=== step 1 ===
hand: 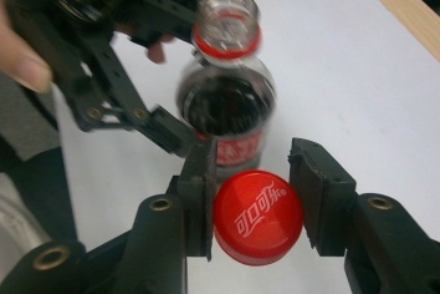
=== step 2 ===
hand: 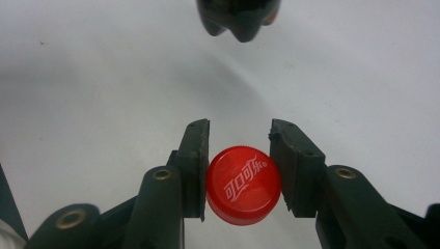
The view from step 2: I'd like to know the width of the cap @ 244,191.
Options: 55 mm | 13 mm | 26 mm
26 mm
